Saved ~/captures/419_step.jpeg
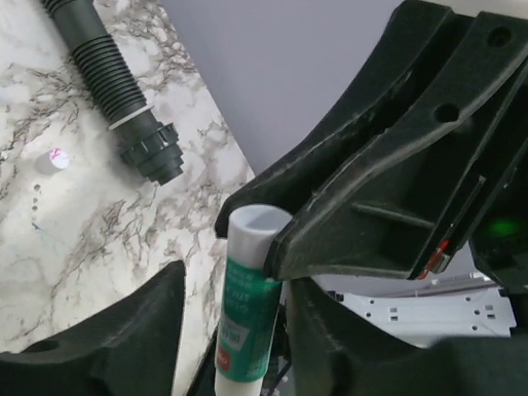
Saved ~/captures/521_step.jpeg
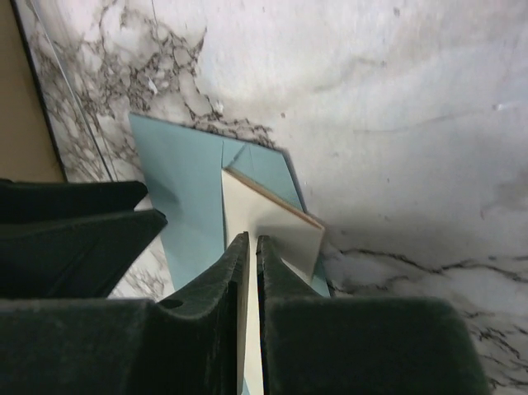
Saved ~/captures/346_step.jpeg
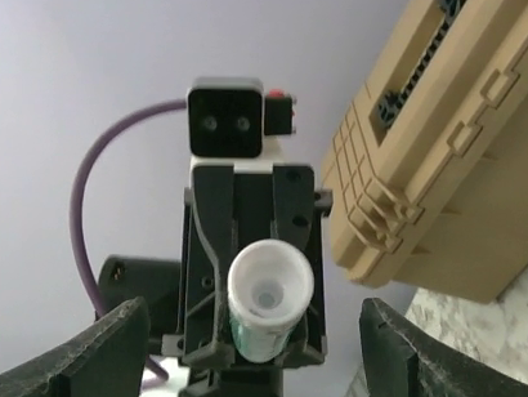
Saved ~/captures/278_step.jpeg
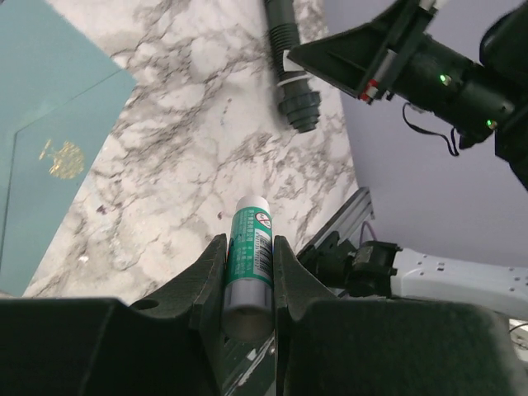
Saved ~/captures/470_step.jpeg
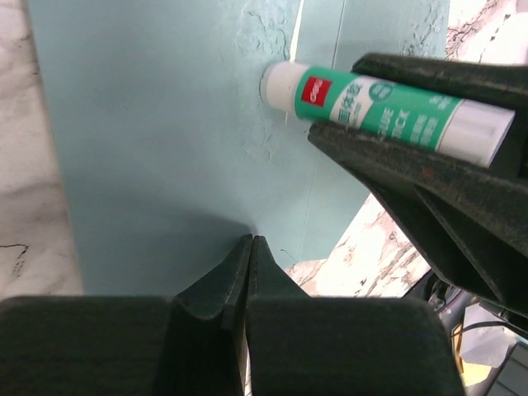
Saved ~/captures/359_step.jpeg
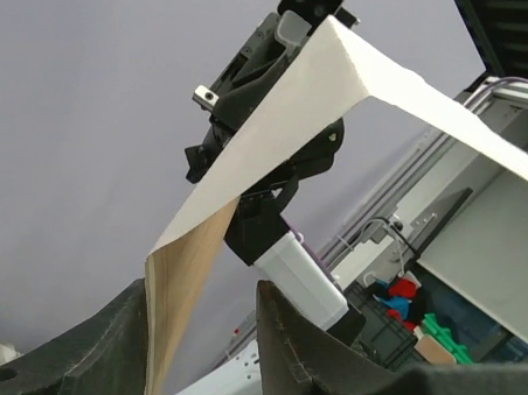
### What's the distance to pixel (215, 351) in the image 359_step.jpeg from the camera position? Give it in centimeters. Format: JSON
{"answer_cm": 94.3}

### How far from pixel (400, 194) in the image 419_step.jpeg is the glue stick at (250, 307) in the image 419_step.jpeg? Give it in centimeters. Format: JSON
{"answer_cm": 7.4}

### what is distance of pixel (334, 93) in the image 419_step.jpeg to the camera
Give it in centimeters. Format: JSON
{"answer_cm": 65.4}

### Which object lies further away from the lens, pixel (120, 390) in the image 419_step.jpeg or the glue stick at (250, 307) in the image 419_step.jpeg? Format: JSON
{"answer": "glue stick at (250, 307) in the image 419_step.jpeg"}

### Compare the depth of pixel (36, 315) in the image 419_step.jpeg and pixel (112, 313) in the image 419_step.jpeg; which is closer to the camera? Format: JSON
{"answer": "pixel (112, 313) in the image 419_step.jpeg"}

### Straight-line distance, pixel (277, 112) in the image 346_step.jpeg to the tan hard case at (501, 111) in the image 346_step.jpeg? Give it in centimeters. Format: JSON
{"answer_cm": 23.4}

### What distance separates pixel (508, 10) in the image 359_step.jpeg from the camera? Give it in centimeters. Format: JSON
{"answer_cm": 267.0}

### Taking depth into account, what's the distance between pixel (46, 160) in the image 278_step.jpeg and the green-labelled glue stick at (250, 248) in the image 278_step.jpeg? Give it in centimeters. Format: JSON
{"answer_cm": 22.6}

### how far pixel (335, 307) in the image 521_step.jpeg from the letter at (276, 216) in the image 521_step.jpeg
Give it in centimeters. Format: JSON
{"answer_cm": 10.9}

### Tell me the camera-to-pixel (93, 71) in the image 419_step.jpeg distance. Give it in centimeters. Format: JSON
{"answer_cm": 42.0}

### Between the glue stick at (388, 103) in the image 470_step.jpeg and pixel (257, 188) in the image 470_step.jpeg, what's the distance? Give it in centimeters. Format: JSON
{"answer_cm": 6.9}

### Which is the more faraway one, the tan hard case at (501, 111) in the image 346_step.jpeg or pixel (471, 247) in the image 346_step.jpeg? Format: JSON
{"answer": "pixel (471, 247) in the image 346_step.jpeg"}

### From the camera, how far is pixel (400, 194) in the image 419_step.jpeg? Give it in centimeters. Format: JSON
{"answer_cm": 15.6}

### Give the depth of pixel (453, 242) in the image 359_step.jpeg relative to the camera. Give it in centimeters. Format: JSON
{"answer_cm": 309.5}

